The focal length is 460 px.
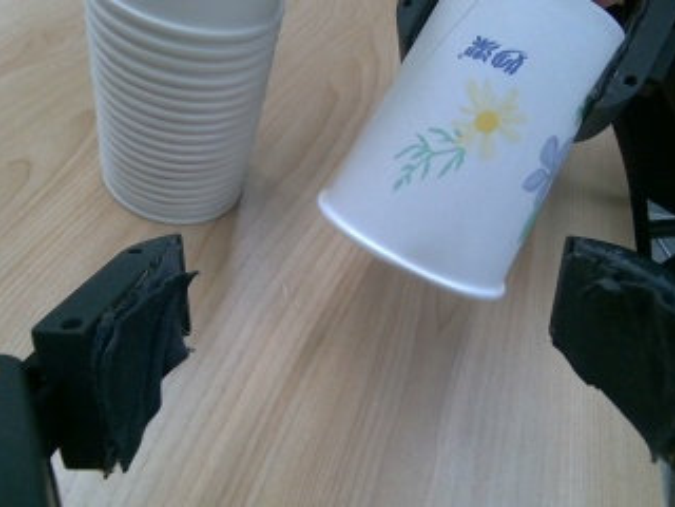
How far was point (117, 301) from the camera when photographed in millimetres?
71

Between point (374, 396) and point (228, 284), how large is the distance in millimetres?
84

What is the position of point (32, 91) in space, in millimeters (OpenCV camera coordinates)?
(-168, -89, 246)

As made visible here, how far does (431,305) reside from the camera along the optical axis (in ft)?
0.805

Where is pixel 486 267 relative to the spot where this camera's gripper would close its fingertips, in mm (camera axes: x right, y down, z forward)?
(34, 2, 15)

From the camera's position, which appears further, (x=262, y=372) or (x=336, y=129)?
(x=336, y=129)

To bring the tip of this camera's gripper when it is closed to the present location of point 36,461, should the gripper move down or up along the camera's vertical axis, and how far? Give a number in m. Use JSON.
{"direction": "down", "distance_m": 0.021}

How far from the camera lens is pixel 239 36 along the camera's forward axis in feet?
0.522

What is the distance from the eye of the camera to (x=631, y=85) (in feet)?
0.426

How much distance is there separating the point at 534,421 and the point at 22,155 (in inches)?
11.14

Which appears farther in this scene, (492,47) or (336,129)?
(336,129)

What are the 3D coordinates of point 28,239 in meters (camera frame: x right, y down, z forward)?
(-0.136, -0.006, 0.197)

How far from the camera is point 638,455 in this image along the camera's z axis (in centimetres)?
23.1

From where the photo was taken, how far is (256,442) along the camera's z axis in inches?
7.01

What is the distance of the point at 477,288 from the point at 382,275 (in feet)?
0.402

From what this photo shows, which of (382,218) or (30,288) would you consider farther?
(30,288)

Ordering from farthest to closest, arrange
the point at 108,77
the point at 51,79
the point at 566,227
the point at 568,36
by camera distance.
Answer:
the point at 566,227, the point at 51,79, the point at 108,77, the point at 568,36

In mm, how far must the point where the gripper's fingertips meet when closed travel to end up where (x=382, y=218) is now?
19

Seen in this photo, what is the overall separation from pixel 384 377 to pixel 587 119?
0.134m

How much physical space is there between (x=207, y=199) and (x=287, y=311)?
6.6 cm

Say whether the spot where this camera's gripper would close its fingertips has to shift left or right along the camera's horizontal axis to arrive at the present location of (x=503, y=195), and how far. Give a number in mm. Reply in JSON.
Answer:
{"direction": "right", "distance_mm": 38}

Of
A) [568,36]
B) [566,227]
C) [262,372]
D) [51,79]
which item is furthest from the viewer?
[566,227]

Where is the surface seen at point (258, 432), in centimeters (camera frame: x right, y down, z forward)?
(-3.1, 7.1, 18.0)

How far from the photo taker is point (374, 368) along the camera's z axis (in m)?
0.213

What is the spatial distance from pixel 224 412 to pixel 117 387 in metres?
0.120

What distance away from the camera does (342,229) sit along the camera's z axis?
0.128m

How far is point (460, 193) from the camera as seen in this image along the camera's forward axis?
123mm
